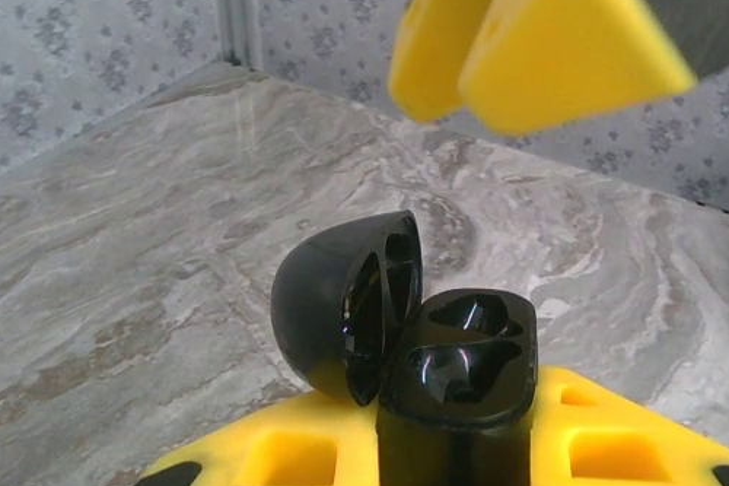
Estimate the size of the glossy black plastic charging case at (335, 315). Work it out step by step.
Actual size ≈ 2.3 cm
Opposite edges: (305, 379), (383, 214)
Size in pixels = √((383 − 305)² + (379 − 214)²) = 183 px
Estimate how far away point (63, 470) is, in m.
0.328
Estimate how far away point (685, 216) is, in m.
0.604
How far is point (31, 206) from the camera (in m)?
0.494
